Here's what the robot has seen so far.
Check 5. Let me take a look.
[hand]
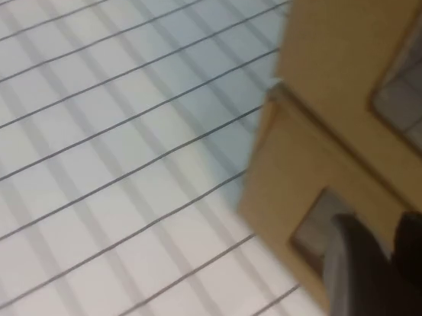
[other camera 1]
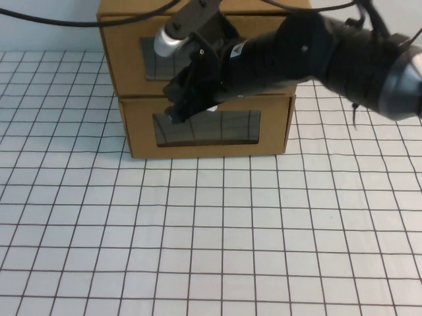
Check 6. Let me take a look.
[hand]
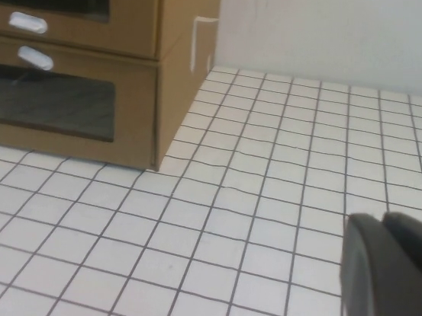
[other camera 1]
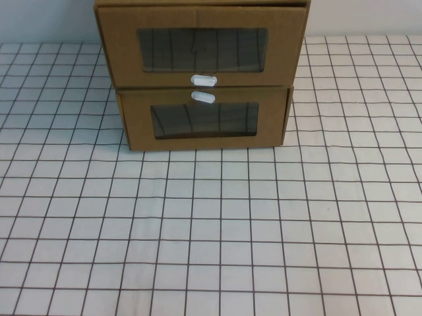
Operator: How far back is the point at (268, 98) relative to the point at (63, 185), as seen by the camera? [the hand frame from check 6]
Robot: 218 mm
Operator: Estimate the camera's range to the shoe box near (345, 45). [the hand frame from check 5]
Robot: 177 mm
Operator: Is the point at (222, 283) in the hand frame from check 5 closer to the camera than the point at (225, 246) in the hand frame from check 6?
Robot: yes
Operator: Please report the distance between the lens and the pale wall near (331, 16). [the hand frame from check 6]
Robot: 759 mm
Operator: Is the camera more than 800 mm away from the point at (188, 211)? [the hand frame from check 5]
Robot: no
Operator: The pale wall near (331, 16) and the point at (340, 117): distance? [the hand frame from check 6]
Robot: 177 mm
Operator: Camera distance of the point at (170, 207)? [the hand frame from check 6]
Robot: 507 mm
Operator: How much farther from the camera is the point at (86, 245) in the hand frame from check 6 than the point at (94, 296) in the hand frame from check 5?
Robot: 119 mm
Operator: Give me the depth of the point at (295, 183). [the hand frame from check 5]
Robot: 269 mm
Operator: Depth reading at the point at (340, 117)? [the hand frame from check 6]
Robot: 706 mm
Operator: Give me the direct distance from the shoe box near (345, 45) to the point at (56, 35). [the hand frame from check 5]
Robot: 372 mm
